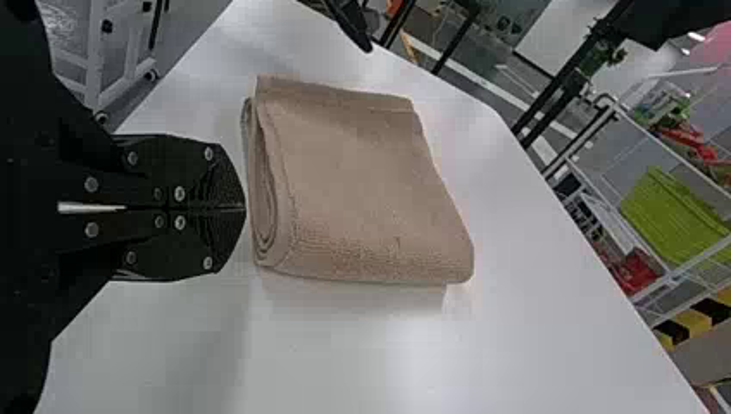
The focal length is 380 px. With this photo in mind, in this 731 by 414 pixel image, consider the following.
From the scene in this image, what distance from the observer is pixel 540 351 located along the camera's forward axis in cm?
31.9

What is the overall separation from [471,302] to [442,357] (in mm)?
74

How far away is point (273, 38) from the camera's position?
523 millimetres

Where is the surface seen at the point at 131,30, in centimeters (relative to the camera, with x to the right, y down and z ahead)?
(-82.0, -60.1, 127.1)

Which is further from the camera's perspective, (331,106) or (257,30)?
(257,30)

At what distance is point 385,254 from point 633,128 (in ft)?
6.875

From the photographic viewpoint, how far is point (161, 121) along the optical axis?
0.289m

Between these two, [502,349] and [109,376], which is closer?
[109,376]

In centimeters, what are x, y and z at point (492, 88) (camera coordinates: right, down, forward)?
(191.9, -184.8, 591.6)

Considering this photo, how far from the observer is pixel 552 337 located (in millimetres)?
343

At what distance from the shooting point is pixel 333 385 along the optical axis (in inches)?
8.11

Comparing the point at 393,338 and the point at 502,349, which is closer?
the point at 393,338

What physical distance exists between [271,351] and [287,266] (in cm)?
5.1

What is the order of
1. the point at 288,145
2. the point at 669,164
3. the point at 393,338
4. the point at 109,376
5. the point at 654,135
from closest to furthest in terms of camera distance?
the point at 109,376, the point at 393,338, the point at 288,145, the point at 654,135, the point at 669,164

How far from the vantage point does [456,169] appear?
1.674ft

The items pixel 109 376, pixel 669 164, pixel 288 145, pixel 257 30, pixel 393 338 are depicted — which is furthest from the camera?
pixel 669 164

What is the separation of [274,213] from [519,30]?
35.247 feet

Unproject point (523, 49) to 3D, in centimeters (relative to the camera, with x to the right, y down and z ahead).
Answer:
(379.7, -390.1, 928.8)

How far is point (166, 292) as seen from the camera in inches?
7.79

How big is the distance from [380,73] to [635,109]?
4.676 ft

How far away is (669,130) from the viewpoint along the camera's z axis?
143.8 centimetres

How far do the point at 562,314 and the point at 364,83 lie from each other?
0.413 meters

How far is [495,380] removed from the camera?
0.881 ft
